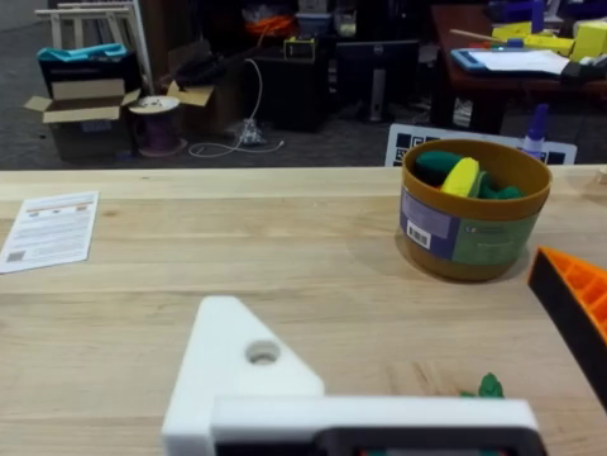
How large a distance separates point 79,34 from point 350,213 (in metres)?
3.74

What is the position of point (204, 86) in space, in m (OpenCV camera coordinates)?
(-0.724, -1.033, 3.419)

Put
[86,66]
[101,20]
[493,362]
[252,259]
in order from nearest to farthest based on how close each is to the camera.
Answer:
[493,362]
[252,259]
[86,66]
[101,20]

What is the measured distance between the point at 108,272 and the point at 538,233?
1.557ft

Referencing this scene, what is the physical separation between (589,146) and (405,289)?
299.9 centimetres

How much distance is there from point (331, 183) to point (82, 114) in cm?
291.8

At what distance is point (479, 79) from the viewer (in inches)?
58.49

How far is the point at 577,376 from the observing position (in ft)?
1.16

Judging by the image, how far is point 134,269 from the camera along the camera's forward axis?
0.48 metres

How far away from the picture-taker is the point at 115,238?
534 millimetres

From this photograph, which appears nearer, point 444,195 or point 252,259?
point 444,195

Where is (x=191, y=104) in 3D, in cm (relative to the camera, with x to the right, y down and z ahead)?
(-80.0, -88.3, 334.8)

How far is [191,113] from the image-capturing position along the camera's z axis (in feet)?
11.33

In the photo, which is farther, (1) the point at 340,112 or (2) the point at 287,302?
(1) the point at 340,112

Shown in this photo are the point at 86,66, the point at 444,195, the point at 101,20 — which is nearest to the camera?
the point at 444,195

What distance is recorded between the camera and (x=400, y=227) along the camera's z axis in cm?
48.7

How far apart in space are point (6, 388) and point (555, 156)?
5.407 ft

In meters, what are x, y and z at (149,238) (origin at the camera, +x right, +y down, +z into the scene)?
(-0.174, 0.012, 0.532)

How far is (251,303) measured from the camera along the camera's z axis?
0.44 metres

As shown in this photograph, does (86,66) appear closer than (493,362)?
No

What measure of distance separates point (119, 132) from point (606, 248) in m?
3.19

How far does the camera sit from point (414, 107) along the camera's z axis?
3892 millimetres

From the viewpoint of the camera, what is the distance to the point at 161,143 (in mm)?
3260
